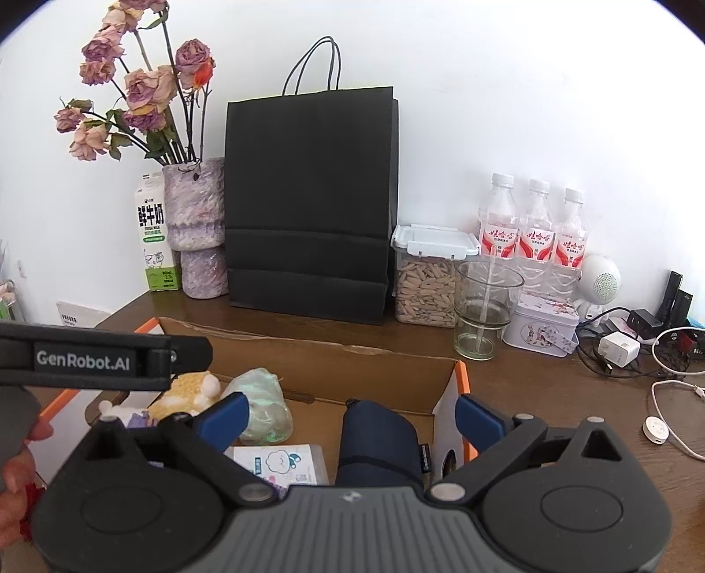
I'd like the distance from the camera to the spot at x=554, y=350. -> 0.403 meters
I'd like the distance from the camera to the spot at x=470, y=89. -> 0.393 meters
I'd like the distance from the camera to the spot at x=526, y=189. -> 0.429 meters
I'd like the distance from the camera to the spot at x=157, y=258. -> 0.549 meters
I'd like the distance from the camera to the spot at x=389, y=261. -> 0.447 meters
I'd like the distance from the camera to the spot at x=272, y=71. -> 0.437 meters
